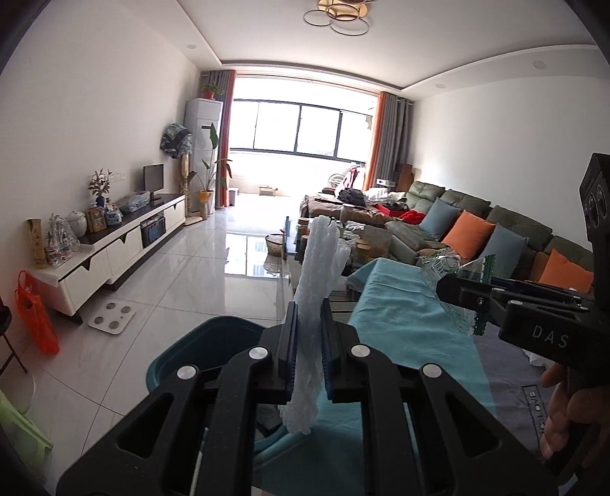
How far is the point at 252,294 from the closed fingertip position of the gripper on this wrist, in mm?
1563

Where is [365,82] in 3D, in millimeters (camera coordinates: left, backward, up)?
(-925, -2977, 2605)

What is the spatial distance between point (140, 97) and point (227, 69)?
6.092 ft

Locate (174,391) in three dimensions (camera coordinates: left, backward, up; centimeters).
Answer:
(4.1, -5.4, -4.5)

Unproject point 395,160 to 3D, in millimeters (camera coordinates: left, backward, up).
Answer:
(-1499, -3612, 1477)

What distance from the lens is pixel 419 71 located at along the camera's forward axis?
2.206m

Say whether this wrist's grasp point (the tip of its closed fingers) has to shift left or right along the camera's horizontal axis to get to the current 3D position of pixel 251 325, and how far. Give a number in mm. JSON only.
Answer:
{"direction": "left", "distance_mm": 90}

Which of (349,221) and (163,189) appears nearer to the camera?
(349,221)

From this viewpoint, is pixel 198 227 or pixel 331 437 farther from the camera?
pixel 198 227

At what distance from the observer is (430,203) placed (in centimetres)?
251.2

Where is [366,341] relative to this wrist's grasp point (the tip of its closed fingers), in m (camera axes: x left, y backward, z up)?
(-0.077, -0.148, -0.088)

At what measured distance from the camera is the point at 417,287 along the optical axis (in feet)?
1.404

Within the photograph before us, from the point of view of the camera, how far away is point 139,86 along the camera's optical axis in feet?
4.783

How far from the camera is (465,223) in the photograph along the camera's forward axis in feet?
5.734

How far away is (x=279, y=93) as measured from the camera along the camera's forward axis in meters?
4.020

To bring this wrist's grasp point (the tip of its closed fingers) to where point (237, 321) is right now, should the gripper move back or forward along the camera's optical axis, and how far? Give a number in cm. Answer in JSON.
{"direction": "forward", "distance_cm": 23.0}

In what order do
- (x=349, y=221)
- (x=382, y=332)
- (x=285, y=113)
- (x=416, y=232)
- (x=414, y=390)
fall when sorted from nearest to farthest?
(x=414, y=390) → (x=382, y=332) → (x=349, y=221) → (x=416, y=232) → (x=285, y=113)

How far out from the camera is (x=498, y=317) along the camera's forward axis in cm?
7.9

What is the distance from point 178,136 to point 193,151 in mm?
370

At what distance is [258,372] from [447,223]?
242.7 centimetres

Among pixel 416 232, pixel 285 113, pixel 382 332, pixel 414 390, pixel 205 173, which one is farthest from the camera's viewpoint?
pixel 285 113

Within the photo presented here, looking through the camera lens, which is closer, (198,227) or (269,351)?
(269,351)

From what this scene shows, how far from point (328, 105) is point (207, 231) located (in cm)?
384.5

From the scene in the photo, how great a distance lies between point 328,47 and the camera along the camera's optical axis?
2.077 meters

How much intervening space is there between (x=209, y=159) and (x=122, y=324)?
8.623 feet

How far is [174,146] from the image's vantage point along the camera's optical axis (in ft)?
8.029

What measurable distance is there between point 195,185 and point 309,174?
278.5cm
